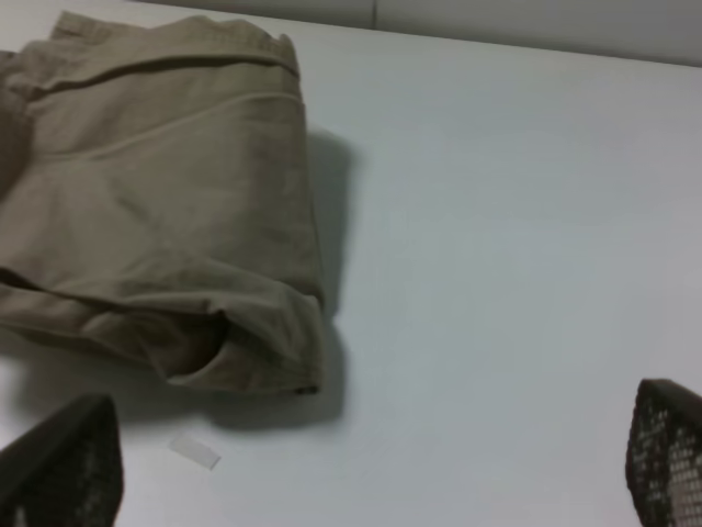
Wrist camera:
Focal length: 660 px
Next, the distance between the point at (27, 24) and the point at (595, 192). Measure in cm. 54.2 cm
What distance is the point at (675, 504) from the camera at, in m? 0.106 m
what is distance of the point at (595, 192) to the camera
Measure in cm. 51.7 cm
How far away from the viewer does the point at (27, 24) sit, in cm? 63.9 cm
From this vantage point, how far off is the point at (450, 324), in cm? 43.7 cm
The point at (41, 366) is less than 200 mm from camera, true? Nope
